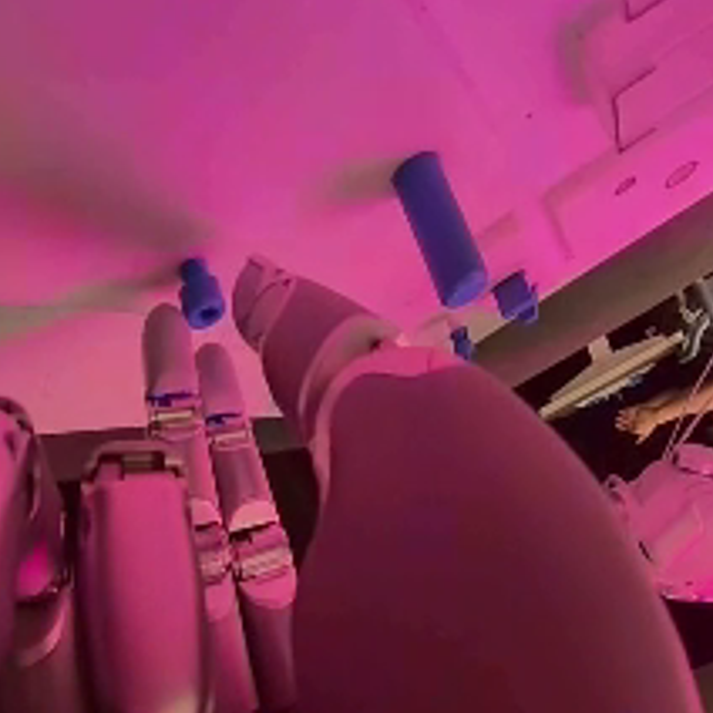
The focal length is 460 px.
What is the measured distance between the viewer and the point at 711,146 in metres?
0.214

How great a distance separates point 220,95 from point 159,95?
0.046 feet

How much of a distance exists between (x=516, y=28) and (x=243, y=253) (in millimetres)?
100

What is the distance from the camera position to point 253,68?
0.314 ft

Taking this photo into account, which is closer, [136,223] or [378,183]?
[136,223]

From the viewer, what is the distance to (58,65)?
7.1 cm

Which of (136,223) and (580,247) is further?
(580,247)

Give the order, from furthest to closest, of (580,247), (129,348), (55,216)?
(580,247)
(129,348)
(55,216)

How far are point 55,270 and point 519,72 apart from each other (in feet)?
0.486

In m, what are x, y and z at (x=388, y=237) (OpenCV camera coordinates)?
(0.013, -0.038, 0.177)

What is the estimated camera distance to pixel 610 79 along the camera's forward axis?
4.99 inches

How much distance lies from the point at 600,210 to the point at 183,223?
21.9cm

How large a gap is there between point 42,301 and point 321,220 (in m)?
0.092

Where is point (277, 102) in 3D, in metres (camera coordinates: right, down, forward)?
(-0.019, -0.051, 0.107)

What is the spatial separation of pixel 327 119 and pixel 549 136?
10.0cm

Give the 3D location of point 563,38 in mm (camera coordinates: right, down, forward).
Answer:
(65, -83, 126)

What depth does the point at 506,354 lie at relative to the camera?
1.656 feet

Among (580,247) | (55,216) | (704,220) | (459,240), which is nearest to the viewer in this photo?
(55,216)

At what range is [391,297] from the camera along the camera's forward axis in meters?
0.231

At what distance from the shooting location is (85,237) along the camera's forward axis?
0.109 m

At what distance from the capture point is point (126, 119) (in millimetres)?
89

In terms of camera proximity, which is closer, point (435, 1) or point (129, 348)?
point (435, 1)

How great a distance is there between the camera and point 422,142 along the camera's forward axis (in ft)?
0.461
